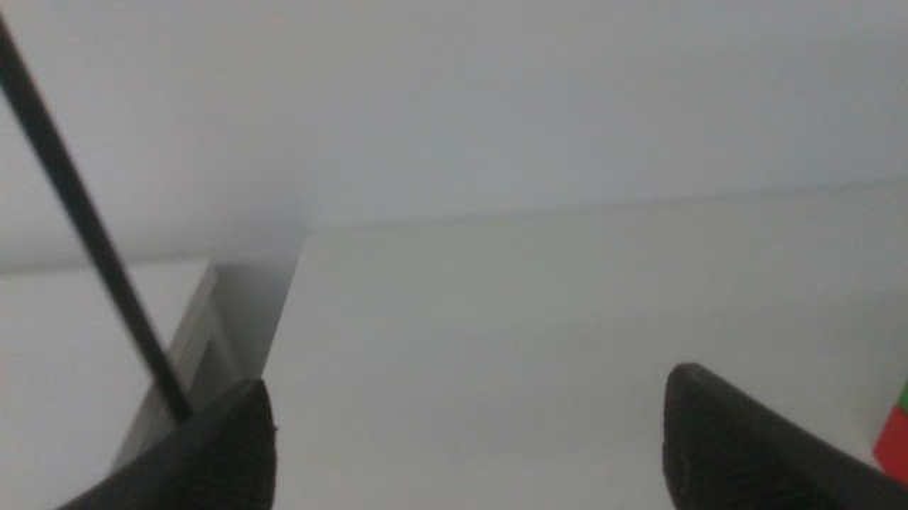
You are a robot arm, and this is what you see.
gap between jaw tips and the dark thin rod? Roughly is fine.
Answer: 40 cm
